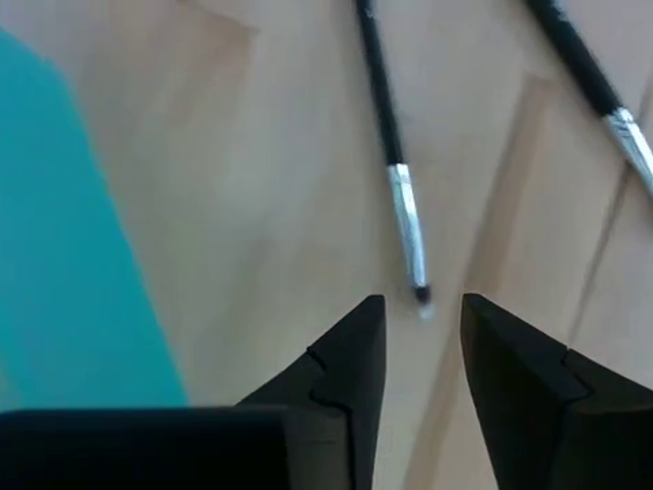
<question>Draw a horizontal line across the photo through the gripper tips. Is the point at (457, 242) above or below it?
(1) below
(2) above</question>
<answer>2</answer>
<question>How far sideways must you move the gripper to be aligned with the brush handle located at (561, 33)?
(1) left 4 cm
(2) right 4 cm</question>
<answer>2</answer>
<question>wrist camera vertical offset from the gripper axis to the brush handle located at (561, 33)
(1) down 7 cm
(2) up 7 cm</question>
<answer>2</answer>
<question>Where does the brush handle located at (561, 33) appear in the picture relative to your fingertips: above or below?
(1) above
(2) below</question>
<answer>1</answer>
